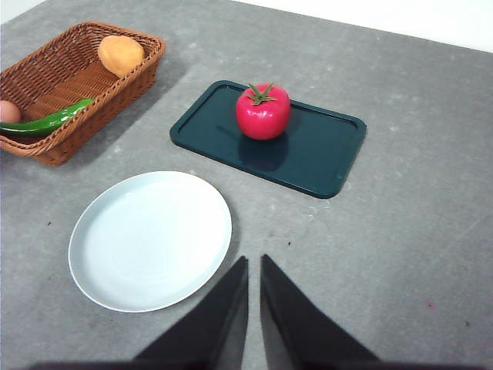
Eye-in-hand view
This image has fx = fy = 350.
The segment joining the tomato @ (263,105) and the dark tray @ (309,159) has a length of 10 cm.
The distance from the camera to the plate @ (149,240) comes out to 41 cm.
The tomato @ (263,105) is roughly 7 cm across.
For the plate @ (149,240), the width is 18 cm.
